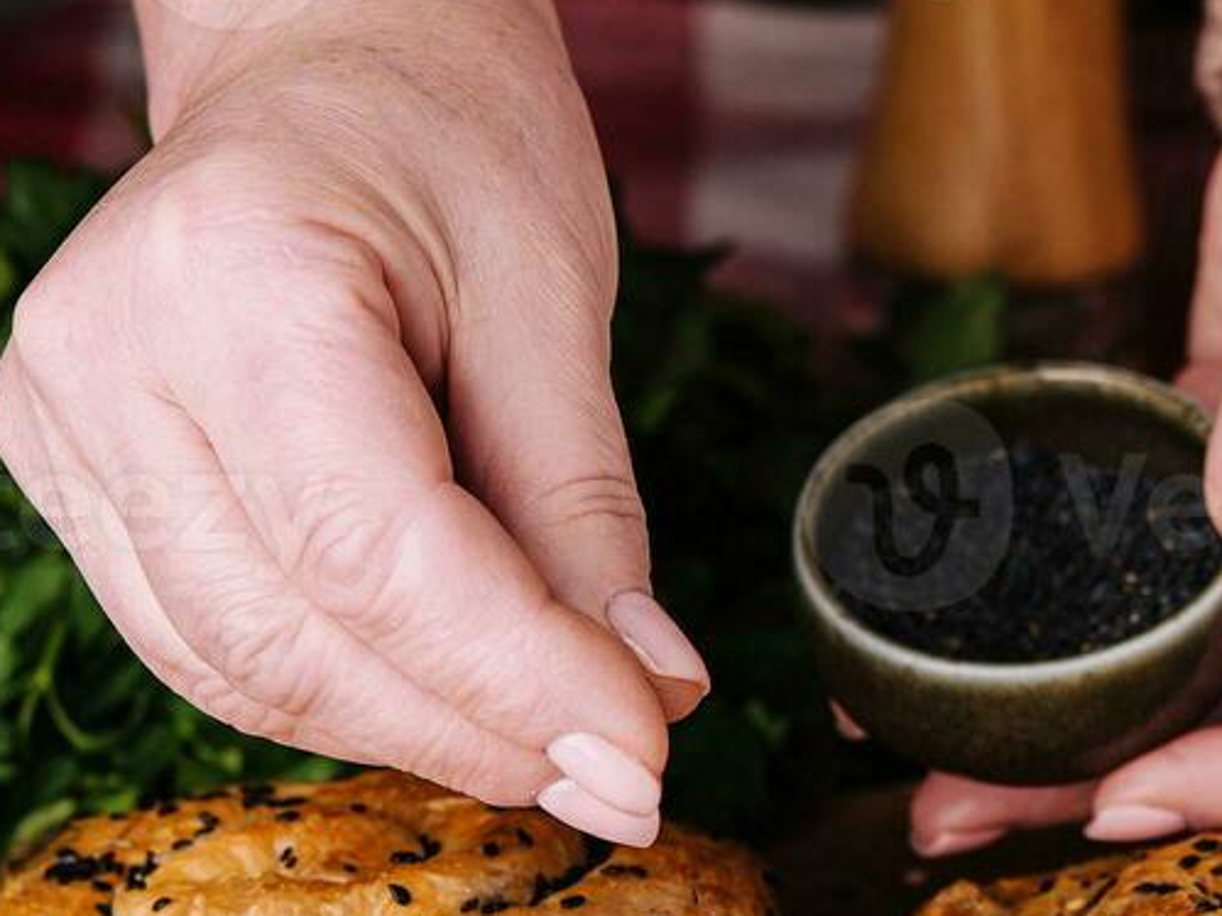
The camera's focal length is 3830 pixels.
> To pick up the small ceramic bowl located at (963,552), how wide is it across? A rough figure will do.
Roughly 7 centimetres.
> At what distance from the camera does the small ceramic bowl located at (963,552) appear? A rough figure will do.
The camera is 57 centimetres from the small ceramic bowl located at (963,552).
